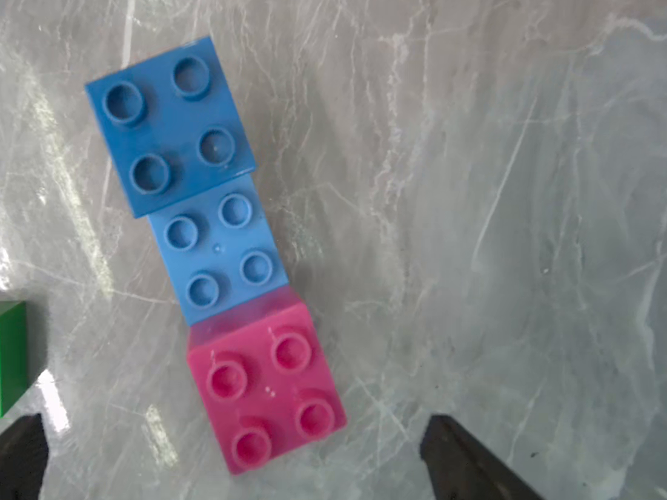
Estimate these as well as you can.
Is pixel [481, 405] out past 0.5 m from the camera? No.
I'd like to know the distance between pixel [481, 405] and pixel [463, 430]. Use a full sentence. Going straight from pixel [481, 405] to pixel [463, 430] covers 0.101 m.
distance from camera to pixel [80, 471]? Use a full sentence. From the viewpoint of this photo, pixel [80, 471] is 0.145 m away.
